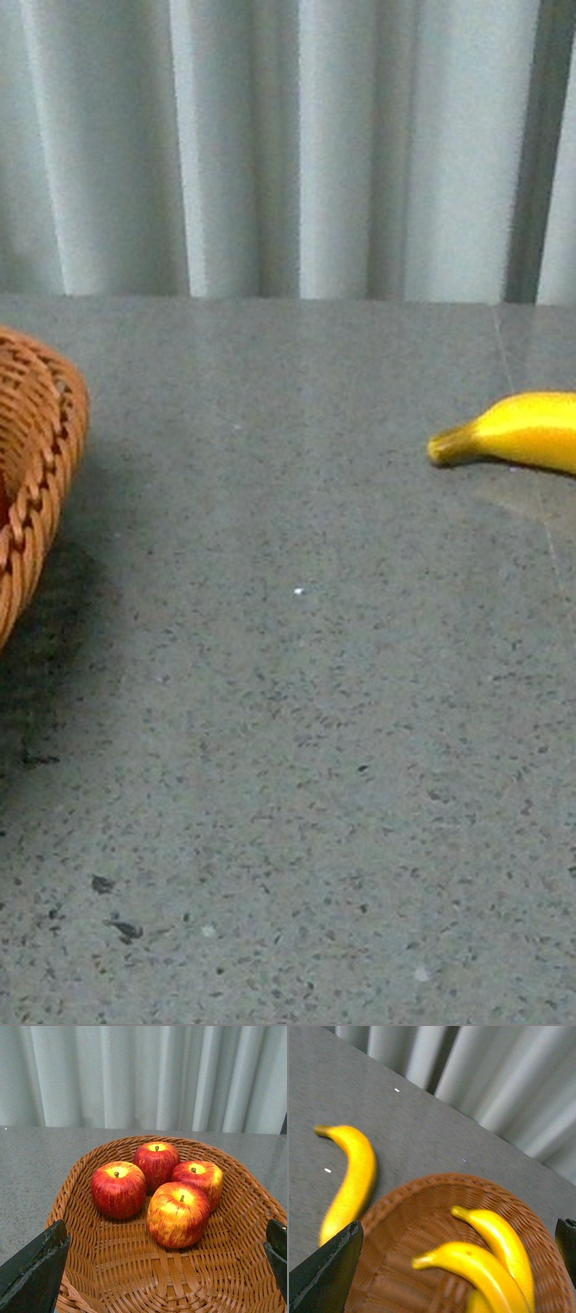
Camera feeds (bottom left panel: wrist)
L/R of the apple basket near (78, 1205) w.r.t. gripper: left
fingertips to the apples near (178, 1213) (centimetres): 14
